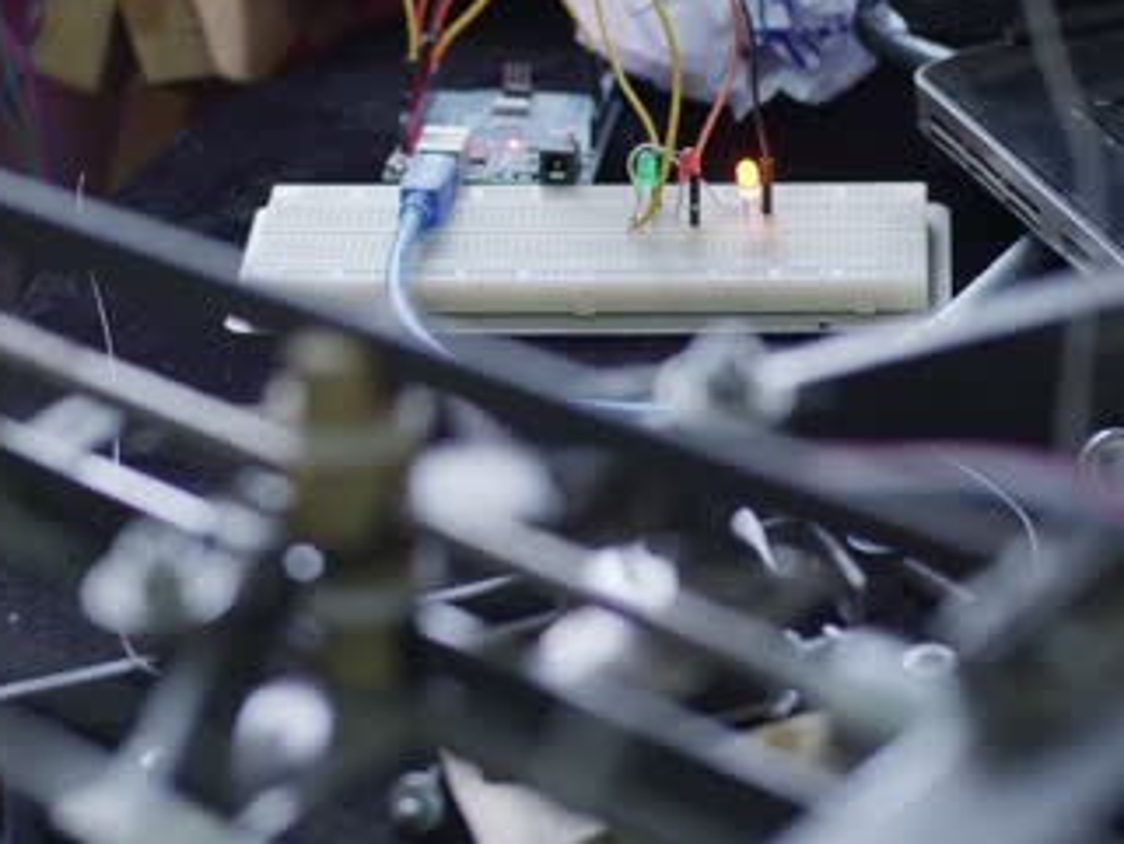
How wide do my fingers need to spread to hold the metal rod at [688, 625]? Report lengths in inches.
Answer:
0.3 inches
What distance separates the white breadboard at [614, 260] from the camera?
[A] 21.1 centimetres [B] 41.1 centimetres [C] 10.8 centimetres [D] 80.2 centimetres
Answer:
D
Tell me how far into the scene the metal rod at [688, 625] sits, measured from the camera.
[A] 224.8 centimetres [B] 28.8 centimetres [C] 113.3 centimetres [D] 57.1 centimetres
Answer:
D
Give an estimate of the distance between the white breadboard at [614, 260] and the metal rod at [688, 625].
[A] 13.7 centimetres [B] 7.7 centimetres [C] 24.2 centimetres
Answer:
C
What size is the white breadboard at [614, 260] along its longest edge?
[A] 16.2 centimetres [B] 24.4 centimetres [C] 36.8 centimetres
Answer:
A
